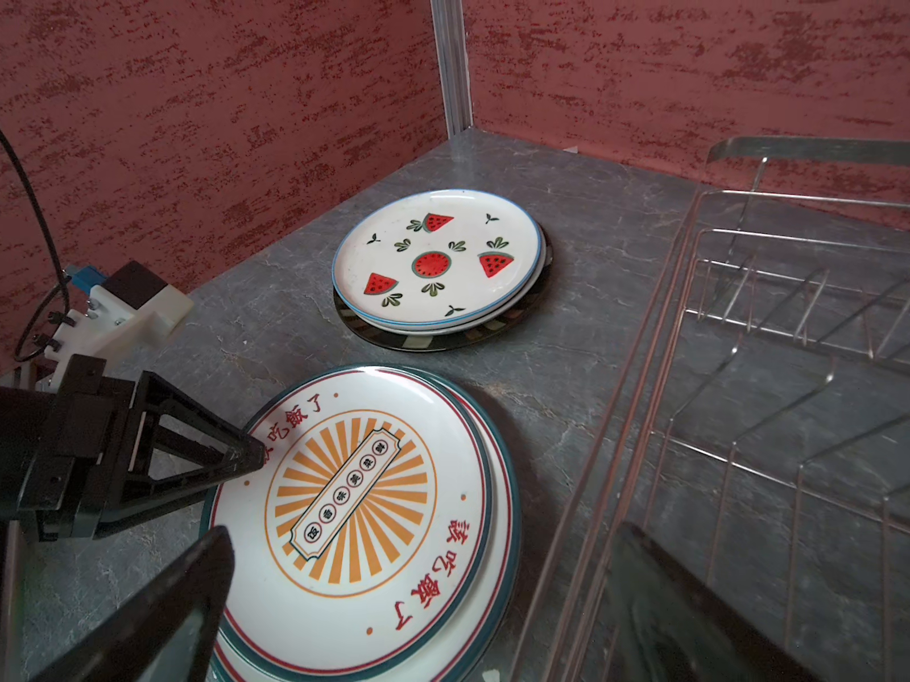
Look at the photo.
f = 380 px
If one sentence says the dish rack located at (779,448) is not left of centre and another says the dish rack located at (779,448) is not right of centre, which sentence is correct, the second or the first? Answer in JSON. -> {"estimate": "the first"}
Which direction, right or left, would you tug the dish rack located at (779,448) to get it farther from the middle of the image? Answer in JSON. -> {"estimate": "right"}
